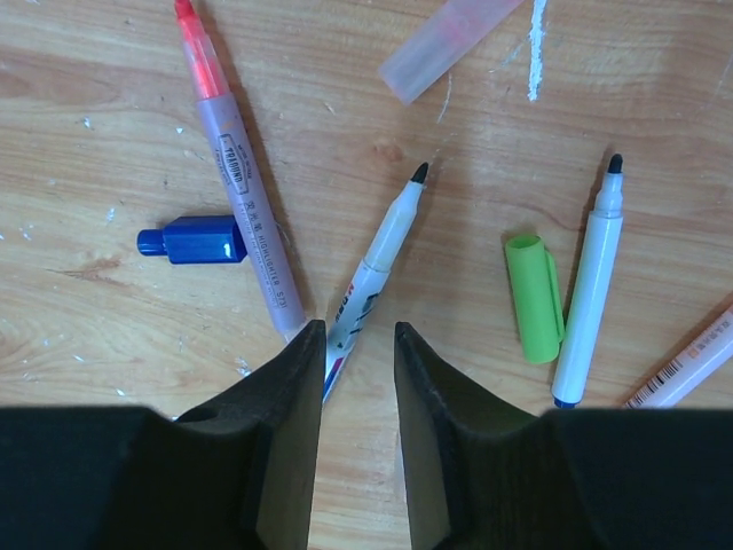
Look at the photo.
[INFO] the pink cap at (449,46) → the blue cap at (195,242) length: 0.09 m
[INFO] greater camera distance (the white black-tipped pen at (387,241), the pink cap at (449,46)): The white black-tipped pen
[INFO] camera depth of the surface at (556,97): 0.12 m
[INFO] depth reading for the green cap at (534,296): 0.14 m
[INFO] foreground pick, the surface at (320,243) vs the surface at (556,108): The surface at (556,108)
[INFO] point-to-point distance the purple highlighter at (238,183)–the surface at (320,85): 0.04 m
